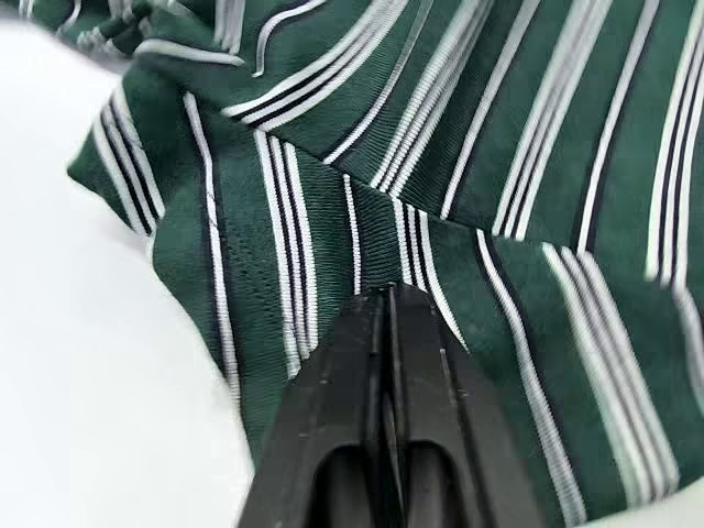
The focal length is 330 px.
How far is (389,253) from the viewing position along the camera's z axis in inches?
3.96

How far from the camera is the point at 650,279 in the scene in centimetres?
9.8

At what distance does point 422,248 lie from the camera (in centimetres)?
10.2

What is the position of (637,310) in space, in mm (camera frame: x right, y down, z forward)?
(79, 8, 96)

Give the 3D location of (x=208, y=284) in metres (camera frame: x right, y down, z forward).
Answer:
(-0.046, 0.001, 0.100)

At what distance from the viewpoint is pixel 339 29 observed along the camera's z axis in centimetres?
10.9

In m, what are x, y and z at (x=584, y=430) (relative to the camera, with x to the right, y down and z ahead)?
(0.060, 0.040, 0.090)

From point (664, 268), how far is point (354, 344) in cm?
9.9

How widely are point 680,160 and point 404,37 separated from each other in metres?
0.101

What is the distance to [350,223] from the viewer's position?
0.103m

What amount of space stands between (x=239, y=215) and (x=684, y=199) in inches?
5.66

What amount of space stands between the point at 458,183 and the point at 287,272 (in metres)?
0.064

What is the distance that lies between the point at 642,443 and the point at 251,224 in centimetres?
12.4

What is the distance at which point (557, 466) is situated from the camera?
87 mm

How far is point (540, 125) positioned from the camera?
0.113m

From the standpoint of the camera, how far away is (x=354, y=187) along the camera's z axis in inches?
4.10

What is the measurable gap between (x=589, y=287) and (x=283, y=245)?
91 millimetres

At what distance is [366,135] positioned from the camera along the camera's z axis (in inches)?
4.28
